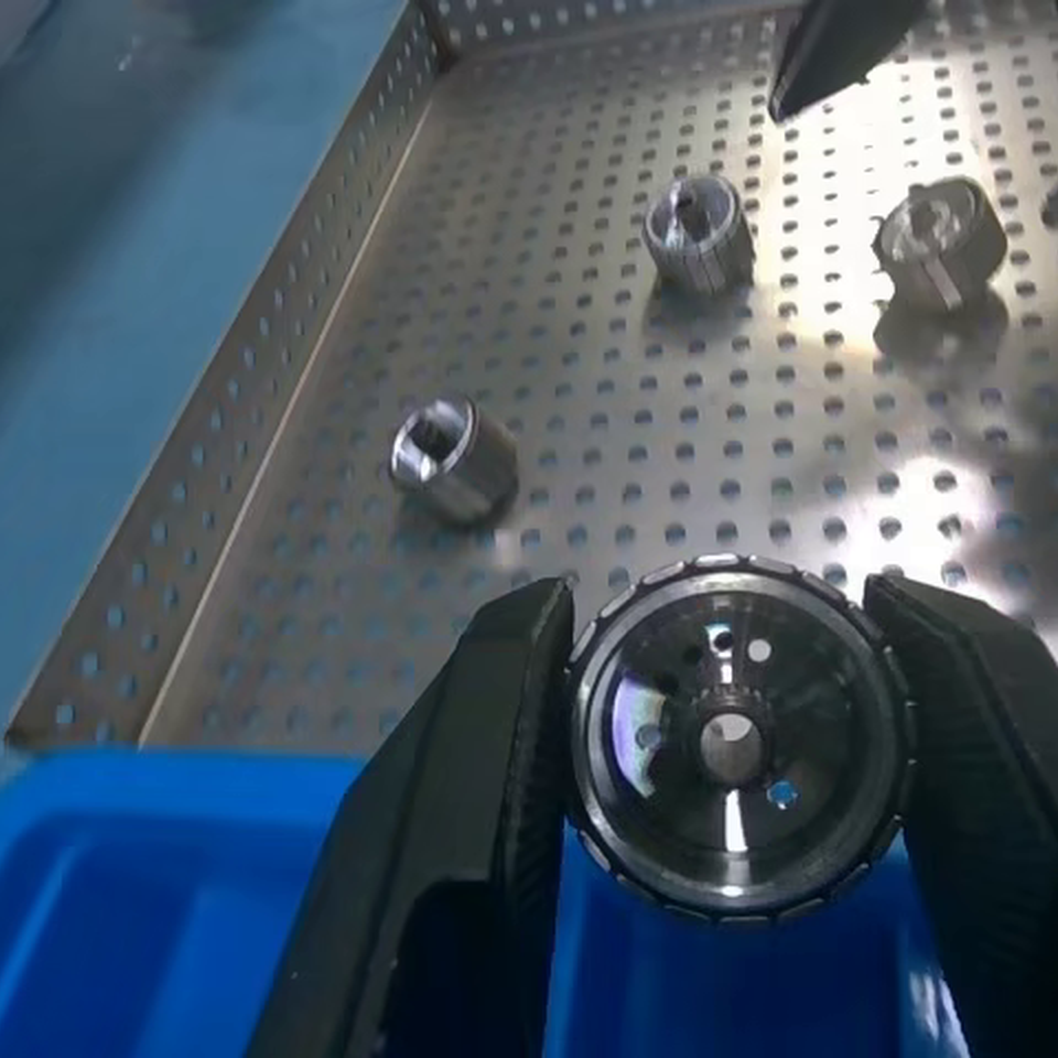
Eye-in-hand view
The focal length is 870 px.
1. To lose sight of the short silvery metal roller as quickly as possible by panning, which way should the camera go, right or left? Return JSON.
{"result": "left"}
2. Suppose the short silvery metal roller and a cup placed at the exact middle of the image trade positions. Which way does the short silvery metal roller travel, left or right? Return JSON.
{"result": "left"}
